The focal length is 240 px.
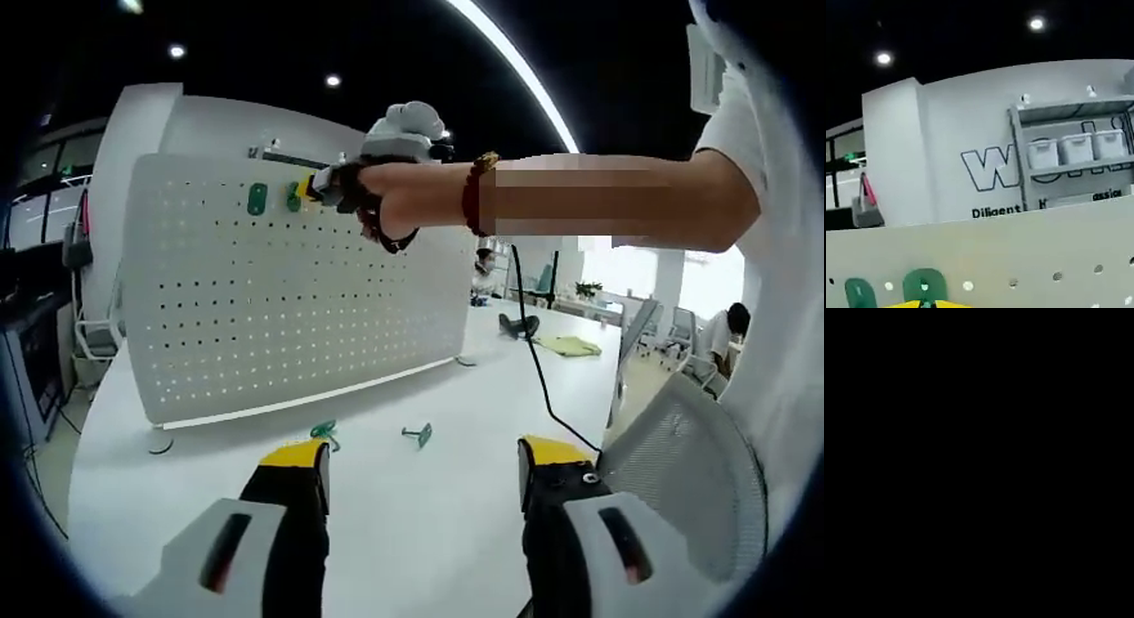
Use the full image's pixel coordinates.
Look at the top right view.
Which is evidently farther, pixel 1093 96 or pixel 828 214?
pixel 828 214

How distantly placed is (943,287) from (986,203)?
7.936 ft

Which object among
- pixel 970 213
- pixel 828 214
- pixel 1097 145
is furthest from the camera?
pixel 828 214

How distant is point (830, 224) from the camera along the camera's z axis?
2.80 metres

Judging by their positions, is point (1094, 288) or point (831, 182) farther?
point (831, 182)

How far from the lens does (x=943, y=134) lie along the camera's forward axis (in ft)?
8.73

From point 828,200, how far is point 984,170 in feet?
8.37

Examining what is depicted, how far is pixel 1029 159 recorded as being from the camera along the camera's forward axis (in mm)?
1988

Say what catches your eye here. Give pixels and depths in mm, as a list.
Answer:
- pegboard (1102,285): 110 mm
- mounted green hook (855,302): 123 mm

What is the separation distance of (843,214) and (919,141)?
5.327ft

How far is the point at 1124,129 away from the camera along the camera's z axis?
2.47 m

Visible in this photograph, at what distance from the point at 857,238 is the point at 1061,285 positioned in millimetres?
130

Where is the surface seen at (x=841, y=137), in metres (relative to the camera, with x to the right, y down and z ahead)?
(-2.157, -0.332, 3.250)

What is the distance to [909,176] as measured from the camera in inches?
93.76

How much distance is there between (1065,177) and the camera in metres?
2.42

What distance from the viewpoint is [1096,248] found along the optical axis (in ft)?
0.37

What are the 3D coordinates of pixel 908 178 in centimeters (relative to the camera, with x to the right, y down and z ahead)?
(-74.4, 25.2, 237.8)

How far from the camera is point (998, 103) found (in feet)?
8.69
